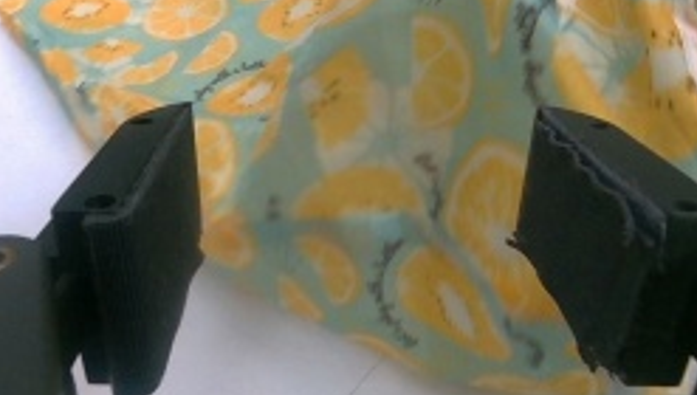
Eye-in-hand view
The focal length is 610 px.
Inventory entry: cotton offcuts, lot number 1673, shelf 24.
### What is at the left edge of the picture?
It is a black gripper finger.

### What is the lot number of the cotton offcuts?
The lot number of the cotton offcuts is 1673.

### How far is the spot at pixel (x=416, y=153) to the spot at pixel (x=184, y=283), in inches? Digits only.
5.1

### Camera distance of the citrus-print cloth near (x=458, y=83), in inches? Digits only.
7.9

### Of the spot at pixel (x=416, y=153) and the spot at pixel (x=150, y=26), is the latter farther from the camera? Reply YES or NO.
YES.

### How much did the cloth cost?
The photo can't tell us what the cloth cost.

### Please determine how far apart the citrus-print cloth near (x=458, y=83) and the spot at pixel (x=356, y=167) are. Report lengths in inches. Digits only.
2.0

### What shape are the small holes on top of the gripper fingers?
Round

